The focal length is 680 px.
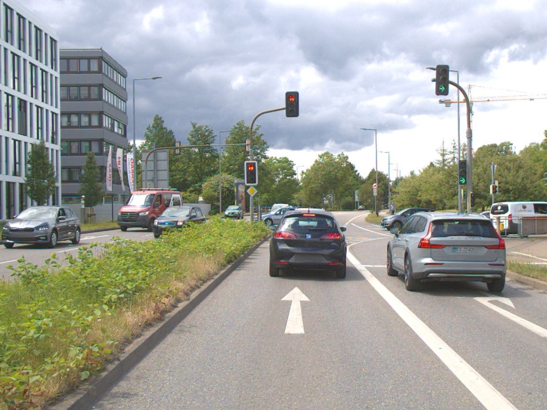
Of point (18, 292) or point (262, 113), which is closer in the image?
point (18, 292)

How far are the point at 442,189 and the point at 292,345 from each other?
213ft

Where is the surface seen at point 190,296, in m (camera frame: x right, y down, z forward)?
(-1.29, 1.36, 10.69)

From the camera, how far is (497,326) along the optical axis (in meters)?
9.06

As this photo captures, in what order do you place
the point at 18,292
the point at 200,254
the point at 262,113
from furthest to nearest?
the point at 262,113 > the point at 200,254 > the point at 18,292

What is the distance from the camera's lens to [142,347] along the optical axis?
7.00 meters

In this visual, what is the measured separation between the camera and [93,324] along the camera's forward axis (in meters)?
7.10

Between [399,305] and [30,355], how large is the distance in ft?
22.2

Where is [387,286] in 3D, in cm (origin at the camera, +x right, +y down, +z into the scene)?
(231, 158, 1367)

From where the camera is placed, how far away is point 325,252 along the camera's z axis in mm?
14367

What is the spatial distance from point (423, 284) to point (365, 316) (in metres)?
3.09

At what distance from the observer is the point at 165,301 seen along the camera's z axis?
8559 millimetres

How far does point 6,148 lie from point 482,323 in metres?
54.0

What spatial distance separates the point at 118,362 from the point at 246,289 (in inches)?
283

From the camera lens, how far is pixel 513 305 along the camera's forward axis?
36.2 feet

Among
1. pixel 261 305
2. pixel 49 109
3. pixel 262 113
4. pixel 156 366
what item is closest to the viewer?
pixel 156 366

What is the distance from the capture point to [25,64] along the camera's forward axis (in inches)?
2425

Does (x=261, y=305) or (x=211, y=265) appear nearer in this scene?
(x=261, y=305)

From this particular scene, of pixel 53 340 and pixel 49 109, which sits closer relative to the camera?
pixel 53 340

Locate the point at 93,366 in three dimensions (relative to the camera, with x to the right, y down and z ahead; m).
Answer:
(-1.43, 1.23, 5.49)

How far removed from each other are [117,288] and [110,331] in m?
1.65

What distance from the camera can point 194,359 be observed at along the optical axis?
23.3ft

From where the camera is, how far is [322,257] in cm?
1444
